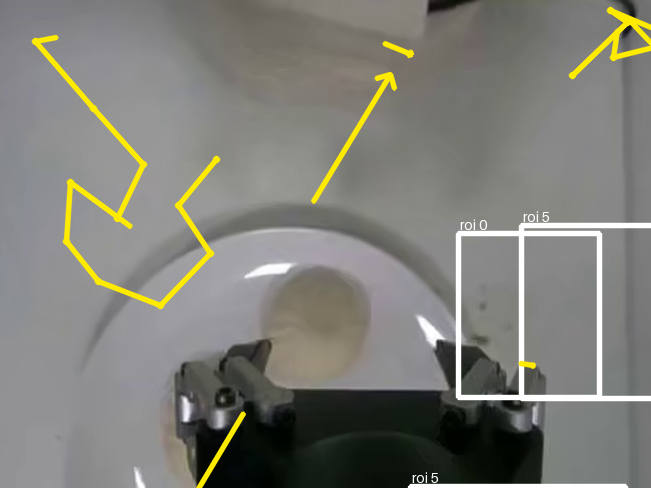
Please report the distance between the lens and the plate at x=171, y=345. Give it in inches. Approximately 12.7 inches.
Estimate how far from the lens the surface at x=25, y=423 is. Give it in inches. Its depth is about 12.4 inches.
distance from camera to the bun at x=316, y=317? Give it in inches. Estimated at 13.4 inches.
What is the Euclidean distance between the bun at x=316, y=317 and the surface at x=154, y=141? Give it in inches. It comes to 7.5 inches.
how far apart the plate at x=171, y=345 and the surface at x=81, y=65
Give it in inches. That's roughly 9.2 inches.
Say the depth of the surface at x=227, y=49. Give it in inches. Roughly 14.4 inches from the viewpoint.
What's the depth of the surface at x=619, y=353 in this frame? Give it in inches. Depth: 15.1 inches.
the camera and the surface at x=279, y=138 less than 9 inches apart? no
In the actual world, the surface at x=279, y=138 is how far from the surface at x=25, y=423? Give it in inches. That's roughly 11.3 inches.
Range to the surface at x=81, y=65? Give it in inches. Maybe 13.8 inches.
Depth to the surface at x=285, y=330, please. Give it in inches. Somewhere near 13.4 inches.
